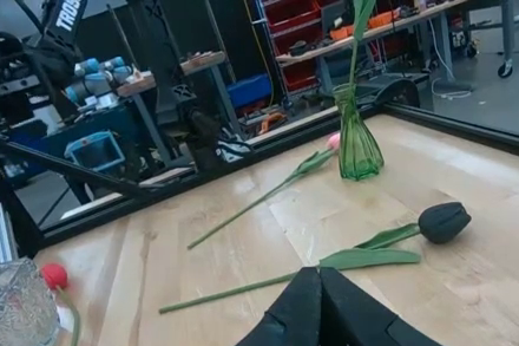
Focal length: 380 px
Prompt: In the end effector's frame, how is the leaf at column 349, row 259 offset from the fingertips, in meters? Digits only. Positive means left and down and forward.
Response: (-0.054, 0.120, 0.247)

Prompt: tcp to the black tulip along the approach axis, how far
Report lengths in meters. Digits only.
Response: 0.234

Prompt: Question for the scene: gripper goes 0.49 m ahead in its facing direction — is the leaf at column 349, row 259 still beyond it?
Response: no

